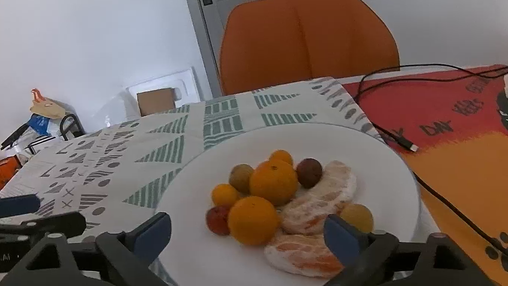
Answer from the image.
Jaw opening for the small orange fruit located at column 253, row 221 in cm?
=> 3.7 centimetres
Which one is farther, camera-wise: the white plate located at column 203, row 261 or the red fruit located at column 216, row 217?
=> The red fruit
